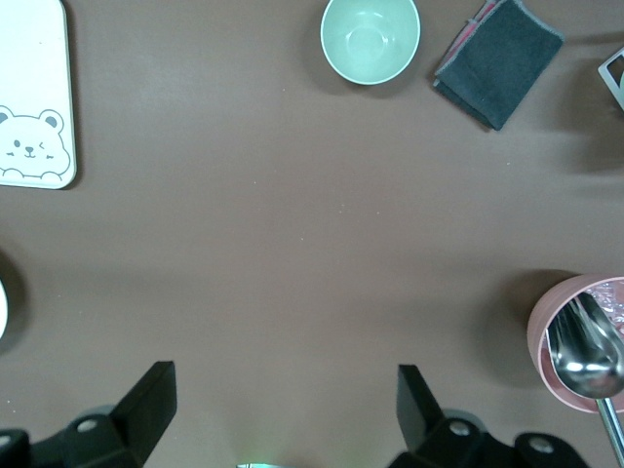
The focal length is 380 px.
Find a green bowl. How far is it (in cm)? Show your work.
Position in the image: (369, 36)
Opposite edges: (322, 42), (418, 42)
Apparent size = 418 - 322 = 96 px
Physical size: about 11.7 cm
Depth = focal length * physical size / apparent size = 380 * 11.7 / 96 = 46.3 cm
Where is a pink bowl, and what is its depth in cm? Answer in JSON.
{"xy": [551, 302], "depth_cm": 50.3}
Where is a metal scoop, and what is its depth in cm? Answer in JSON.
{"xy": [586, 343], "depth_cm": 51.3}
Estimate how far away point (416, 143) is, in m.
0.524
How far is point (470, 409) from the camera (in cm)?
60.7
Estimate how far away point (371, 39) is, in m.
0.487
